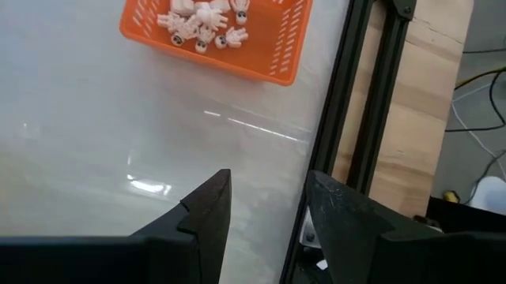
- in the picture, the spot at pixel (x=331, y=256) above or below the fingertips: Below.
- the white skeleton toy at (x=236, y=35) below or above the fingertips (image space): Above.
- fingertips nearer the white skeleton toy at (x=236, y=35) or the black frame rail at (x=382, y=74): The white skeleton toy.
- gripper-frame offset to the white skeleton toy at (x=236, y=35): Left by 0.027 meters, up by 0.065 meters and forward by 0.192 meters.
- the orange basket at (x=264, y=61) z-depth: 0.283 meters.
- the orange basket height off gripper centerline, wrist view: Up by 0.038 meters.
